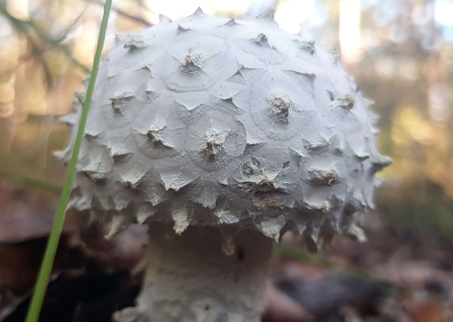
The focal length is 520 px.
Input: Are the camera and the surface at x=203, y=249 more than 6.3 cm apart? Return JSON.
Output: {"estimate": true}
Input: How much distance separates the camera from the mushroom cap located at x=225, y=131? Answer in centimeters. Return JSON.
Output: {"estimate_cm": 13.4}
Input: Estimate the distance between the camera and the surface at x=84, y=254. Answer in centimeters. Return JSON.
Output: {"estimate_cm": 19.9}
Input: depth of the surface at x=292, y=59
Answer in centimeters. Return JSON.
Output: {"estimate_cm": 14.6}
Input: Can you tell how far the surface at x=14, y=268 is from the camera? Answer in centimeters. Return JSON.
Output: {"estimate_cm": 18.3}
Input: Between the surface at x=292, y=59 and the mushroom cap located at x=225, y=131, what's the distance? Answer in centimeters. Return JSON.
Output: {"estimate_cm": 3.1}
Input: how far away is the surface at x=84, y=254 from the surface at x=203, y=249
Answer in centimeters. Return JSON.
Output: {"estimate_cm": 6.4}
